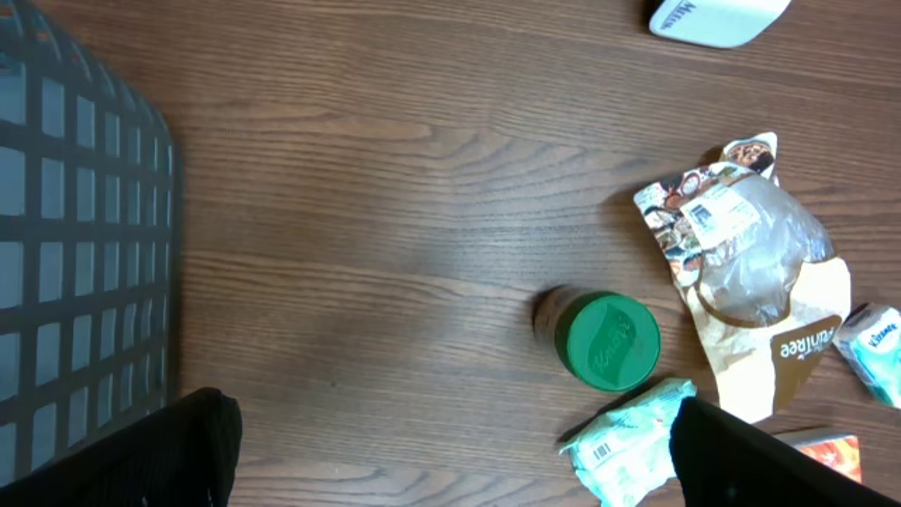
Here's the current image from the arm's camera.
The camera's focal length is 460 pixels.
Fingertips to the dark grid basket at (89, 152), what's the distance? Report lengths in centimeters. Number only.
22.9
